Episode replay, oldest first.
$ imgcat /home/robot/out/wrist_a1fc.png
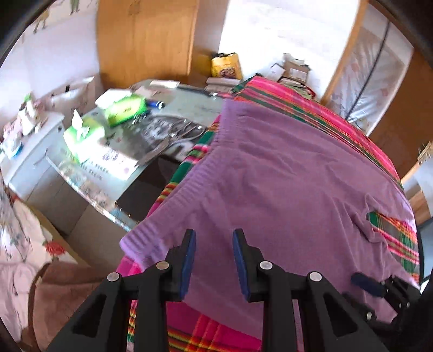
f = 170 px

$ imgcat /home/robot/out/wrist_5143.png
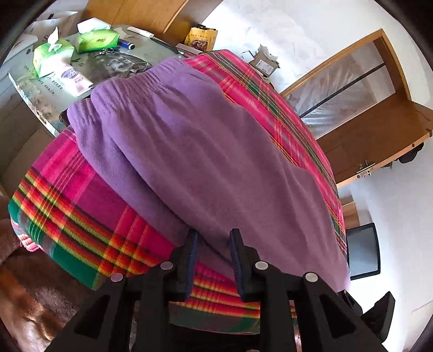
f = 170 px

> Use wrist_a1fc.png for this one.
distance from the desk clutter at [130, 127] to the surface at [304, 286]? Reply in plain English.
It comes to 51.7 cm.
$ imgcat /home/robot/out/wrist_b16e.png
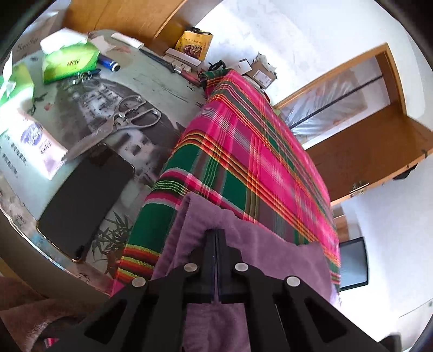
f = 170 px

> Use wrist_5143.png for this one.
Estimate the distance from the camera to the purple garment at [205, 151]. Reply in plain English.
It's about 13.9 cm away.
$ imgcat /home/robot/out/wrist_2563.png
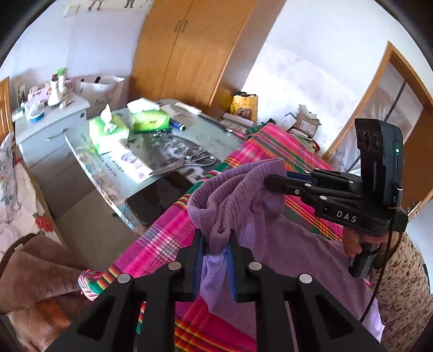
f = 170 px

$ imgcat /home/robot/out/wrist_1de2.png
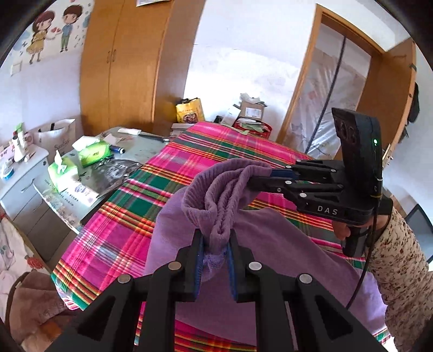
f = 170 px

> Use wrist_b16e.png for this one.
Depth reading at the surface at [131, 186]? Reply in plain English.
Close to 23.0 cm.
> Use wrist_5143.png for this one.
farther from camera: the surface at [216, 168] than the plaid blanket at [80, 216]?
Yes.
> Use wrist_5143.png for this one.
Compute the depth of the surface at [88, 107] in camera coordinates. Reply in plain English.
That's 9.4 cm.
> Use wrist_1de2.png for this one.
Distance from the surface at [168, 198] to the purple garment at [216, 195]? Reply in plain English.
Estimated: 18.9 cm.
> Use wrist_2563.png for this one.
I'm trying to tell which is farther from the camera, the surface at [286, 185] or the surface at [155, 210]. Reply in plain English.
The surface at [155, 210] is the more distant one.
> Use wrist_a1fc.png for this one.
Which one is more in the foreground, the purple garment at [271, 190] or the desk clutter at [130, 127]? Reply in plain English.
The purple garment, I think.
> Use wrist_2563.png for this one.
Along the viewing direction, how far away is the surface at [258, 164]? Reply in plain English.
Its depth is about 17.7 cm.
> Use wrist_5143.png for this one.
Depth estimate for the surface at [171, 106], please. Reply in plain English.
About 12.9 cm.
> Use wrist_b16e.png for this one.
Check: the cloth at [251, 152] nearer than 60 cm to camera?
Yes.
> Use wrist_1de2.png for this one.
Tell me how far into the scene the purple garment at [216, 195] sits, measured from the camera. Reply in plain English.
It's 14.3 cm away.
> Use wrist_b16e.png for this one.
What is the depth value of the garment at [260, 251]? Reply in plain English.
It's roughly 15.6 cm from the lens.
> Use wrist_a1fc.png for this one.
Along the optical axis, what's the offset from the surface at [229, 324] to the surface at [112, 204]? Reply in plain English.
Around 17.5 cm deeper.
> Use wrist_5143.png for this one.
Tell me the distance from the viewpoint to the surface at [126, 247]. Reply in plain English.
Depth: 9.9 cm.
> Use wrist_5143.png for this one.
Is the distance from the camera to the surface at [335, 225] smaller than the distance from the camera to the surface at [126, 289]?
No.
